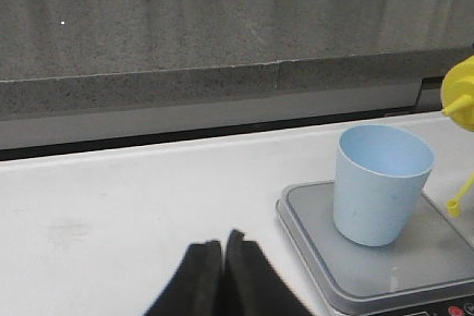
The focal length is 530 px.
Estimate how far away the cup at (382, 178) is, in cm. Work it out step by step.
Physical span ≈ 10.0 cm
Edges: (376, 245), (388, 126)
Apparent span = sqrt((388 - 376)^2 + (245 - 126)^2) = 120 px
Depth = focal length * physical span / apparent span = 530 * 10.0 / 120 = 44.2 cm
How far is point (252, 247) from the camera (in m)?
0.12
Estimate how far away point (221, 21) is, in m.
0.71
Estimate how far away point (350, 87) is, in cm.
67.2
